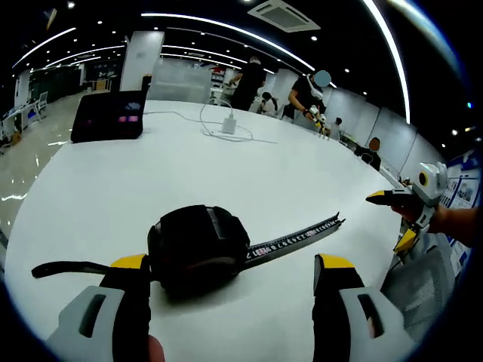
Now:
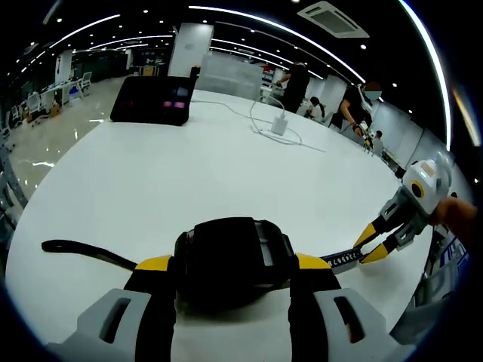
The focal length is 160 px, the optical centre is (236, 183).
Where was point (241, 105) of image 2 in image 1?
[191, 111]
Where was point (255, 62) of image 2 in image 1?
[205, 64]
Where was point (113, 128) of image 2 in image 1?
[75, 149]
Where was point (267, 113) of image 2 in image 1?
[216, 114]
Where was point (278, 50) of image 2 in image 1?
[228, 51]
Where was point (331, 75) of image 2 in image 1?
[282, 69]
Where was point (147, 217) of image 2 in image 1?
[119, 226]
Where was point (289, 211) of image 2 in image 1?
[244, 201]
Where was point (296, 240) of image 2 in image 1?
[255, 225]
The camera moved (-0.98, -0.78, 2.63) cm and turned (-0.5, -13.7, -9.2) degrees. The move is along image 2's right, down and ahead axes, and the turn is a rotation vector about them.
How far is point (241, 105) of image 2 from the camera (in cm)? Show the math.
Match in image 1: (191, 111)
Lens distortion: too large to triangulate
Depth ≈ 73.6 cm
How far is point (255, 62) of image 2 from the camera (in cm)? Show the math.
Match in image 1: (205, 64)
Lens distortion: too large to triangulate
Depth ≈ 502.1 cm
